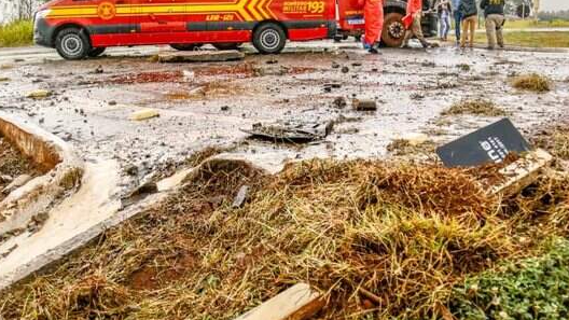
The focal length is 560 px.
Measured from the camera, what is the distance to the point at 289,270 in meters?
2.37

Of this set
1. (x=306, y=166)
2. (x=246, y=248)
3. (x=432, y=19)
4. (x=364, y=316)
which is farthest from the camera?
(x=432, y=19)

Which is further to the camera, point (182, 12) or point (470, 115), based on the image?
point (182, 12)

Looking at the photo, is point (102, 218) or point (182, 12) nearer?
point (102, 218)

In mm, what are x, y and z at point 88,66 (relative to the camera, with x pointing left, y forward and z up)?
(3901, 11571, 1889)

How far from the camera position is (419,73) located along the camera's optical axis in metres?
9.29

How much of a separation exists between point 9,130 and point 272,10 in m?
8.21

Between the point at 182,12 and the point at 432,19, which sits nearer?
the point at 182,12

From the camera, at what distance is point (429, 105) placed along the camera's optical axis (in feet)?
20.3

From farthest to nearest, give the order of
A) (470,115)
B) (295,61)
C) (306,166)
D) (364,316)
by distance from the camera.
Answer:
(295,61) > (470,115) > (306,166) > (364,316)

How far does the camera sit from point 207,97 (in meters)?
7.28

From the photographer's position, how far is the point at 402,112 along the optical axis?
5.73 meters

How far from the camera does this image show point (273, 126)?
4.83 m

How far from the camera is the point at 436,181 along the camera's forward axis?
2.71m

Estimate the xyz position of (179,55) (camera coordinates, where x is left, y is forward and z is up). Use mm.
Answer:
(2230, 12153, 2238)

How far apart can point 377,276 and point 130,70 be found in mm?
9381

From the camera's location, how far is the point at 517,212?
2.58m

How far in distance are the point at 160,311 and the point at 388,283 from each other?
3.23 feet

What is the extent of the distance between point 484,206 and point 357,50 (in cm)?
1277

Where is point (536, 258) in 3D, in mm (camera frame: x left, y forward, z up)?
(-1002, 2187, -391)

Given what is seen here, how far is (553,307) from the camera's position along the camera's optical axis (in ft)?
6.29

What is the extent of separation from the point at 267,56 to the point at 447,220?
10689mm

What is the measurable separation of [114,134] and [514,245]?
4091mm
